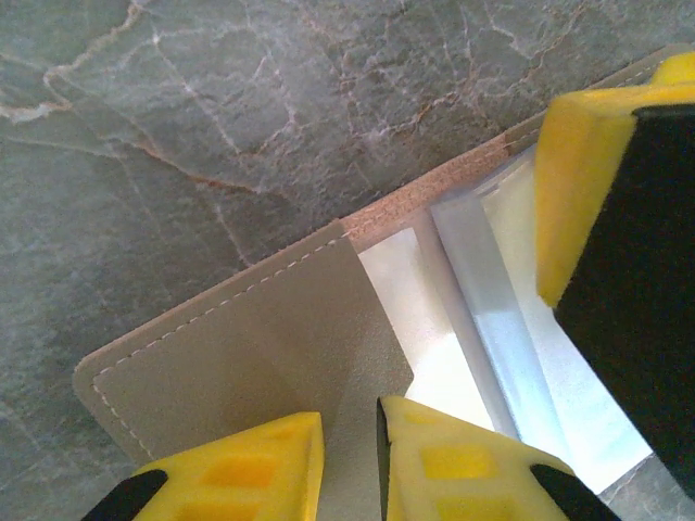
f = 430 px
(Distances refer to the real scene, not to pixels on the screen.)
Distance, point <493, 323> to point <460, 404>? Reply in plain English.
The 3D distance between point <493, 323> and point <460, 404> comes to 2 centimeters.
Can you tell me which is farther away, point <659, 439> or point <522, 295>? Reply in plain English.
Of the pair point <659, 439> and point <522, 295>, the one farther out is point <522, 295>.
Where along the depth axis is point <110, 215>, counting from the camera? Reply in plain English.
The distance between the lens and point <110, 215> is 8 centimeters.
